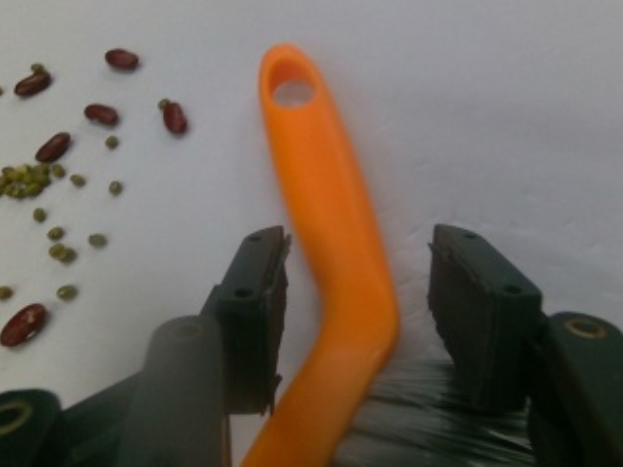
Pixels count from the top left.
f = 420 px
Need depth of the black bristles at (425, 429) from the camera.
The depth is 3.3 inches.
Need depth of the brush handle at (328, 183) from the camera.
The depth is 4.2 inches.
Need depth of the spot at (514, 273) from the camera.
The depth is 2.9 inches.
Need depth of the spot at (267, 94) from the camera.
The depth is 5.9 inches.
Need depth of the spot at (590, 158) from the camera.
The depth is 5.0 inches.
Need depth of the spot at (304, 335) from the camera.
The depth is 4.3 inches.
